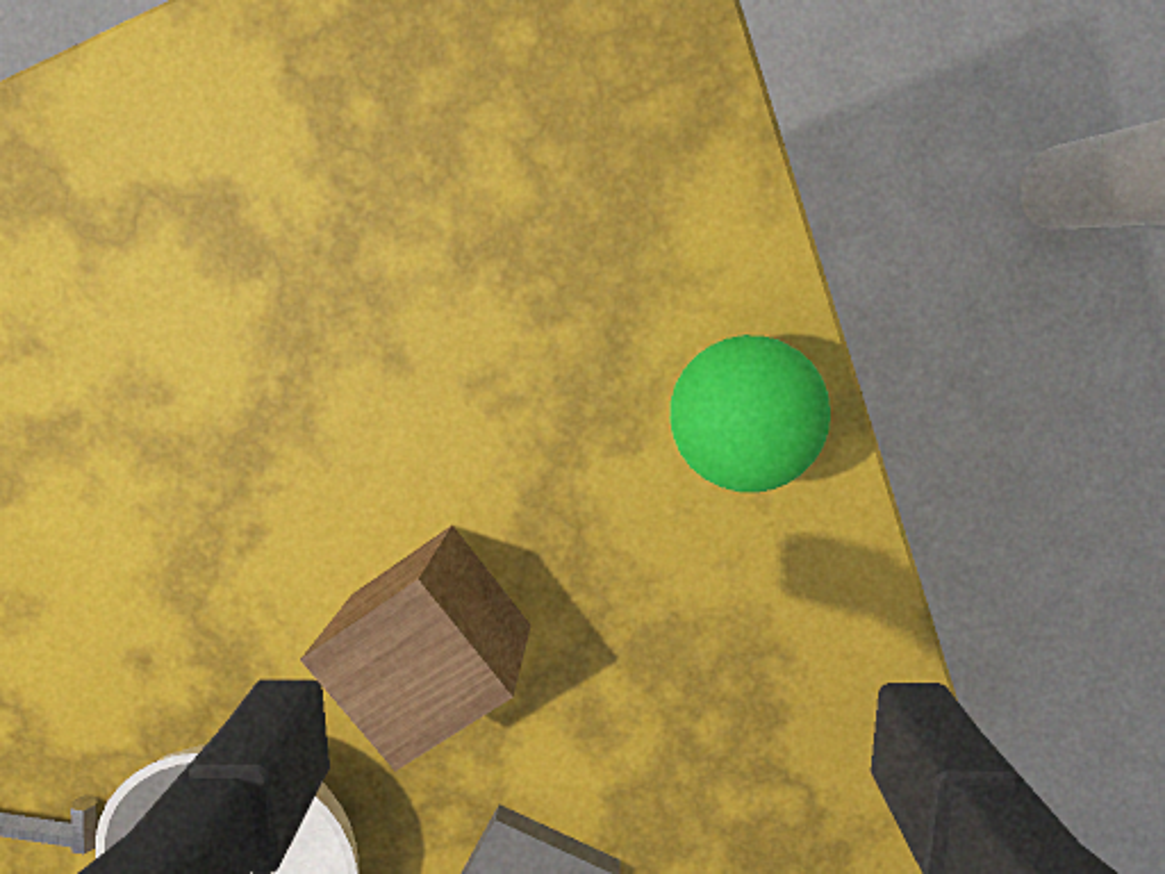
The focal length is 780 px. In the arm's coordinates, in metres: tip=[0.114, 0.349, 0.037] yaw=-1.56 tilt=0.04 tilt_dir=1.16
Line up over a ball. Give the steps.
Ball: pixel (749, 413)
Where the gripper would land: (612, 474)
Error right in the image: about 0.034 m
Error up in the image: about 0.028 m
Image right, in the arm's axes = (cos(yaw), sin(yaw)) = (cos(-1.56), sin(-1.56)) = (0.011, -1.000)
Image up, in the arm's axes = (-sin(yaw), cos(yaw)) = (1.000, 0.011)
Move = error right * image right + error up * image up = 0.034 * (0.011, -1.000) + 0.028 * (1.000, 0.011) = (0.028, -0.034) m
Goal = tip + move = (0.114, 0.349) + (0.028, -0.034) = (0.142, 0.315) m
Distance to move = sqrt(0.028^2 + (-0.034)^2) = 0.044 m
Lined up before moving (within 0.02 m)? 0.044 >= 0.02, so no
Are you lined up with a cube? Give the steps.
Cube: pixel (422, 649)
Where the gripper would land: (612, 474)
Error right in the image: about -0.051 m
Error up in the image: about -0.037 m
Image right, in the arm's axes = (cos(yaw), sin(yaw)) = (cos(-1.56), sin(-1.56)) = (0.011, -1.000)
Image up, in the arm's axes = (-sin(yaw), cos(yaw)) = (1.000, 0.011)
Move = error right * image right + error up * image up = -0.051 * (0.011, -1.000) + (-0.037) * (1.000, 0.011) = (-0.038, 0.051) m
Goal = tip + move = (0.114, 0.349) + (-0.038, 0.051) = (0.076, 0.400) m
Distance to move = sqrt((-0.038)^2 + 0.051^2) = 0.064 m
Lined up (within 0.02 m)? 0.064 >= 0.02, so no
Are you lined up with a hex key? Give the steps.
Hex key: pixel (55, 827)
Where the gripper would land: (612, 474)
Error right in the image: about -0.197 m
Error up in the image: about -0.131 m
Image right, in the arm's axes = (cos(yaw), sin(yaw)) = (cos(-1.56), sin(-1.56)) = (0.011, -1.000)
Image up, in the arm's axes = (-sin(yaw), cos(yaw)) = (1.000, 0.011)
Move = error right * image right + error up * image up = -0.197 * (0.011, -1.000) + (-0.131) * (1.000, 0.011) = (-0.133, 0.196) m
Goal = tip + move = (0.114, 0.349) + (-0.133, 0.196) = (-0.019, 0.545) m
Distance to move = sqrt((-0.133)^2 + 0.196^2) = 0.237 m
Lined up (within 0.02 m)? 0.237 >= 0.02, so no
